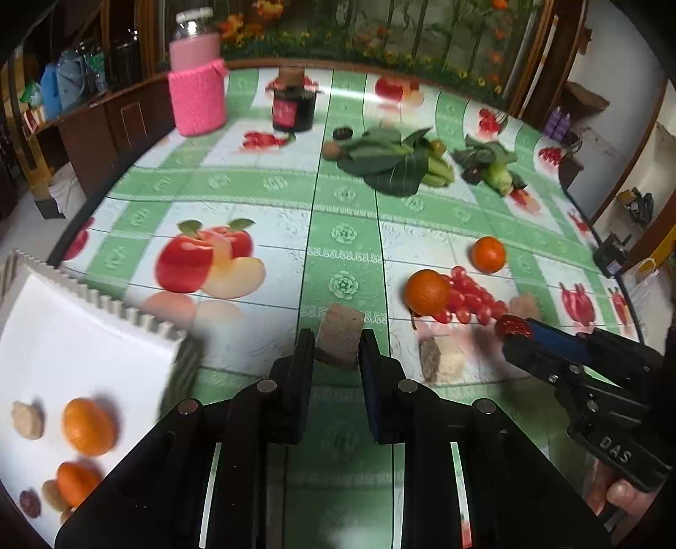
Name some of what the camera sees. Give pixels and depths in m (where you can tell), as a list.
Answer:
- pink-sleeved jar [197, 99]: 0.242 m
- white tray [64, 338]
- dark jar [295, 108]: 0.278 m
- pale-stalked vegetable [494, 169]: 0.290 m
- tan-brown chunk [340, 340]: 0.106 m

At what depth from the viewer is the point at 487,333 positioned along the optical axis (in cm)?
17.1

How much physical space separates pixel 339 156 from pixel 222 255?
6.60 inches

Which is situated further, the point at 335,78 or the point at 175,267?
the point at 335,78

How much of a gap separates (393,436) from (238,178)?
25.0 cm

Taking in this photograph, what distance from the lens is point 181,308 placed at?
5.93 inches

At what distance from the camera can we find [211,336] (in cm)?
14.4

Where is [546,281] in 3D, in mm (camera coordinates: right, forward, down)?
(233, 218, 6)

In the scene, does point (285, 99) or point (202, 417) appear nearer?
point (202, 417)

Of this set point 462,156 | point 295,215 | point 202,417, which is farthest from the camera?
point 462,156

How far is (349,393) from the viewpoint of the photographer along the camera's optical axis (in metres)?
0.14

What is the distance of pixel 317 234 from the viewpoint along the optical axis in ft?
0.67

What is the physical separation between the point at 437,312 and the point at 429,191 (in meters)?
0.16

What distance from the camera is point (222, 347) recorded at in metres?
0.14

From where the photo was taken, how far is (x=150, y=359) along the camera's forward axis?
0.399ft

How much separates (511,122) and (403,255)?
453 millimetres

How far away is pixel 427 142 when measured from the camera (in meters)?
0.28

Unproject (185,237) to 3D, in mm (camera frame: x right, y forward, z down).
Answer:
(-121, 184, -31)
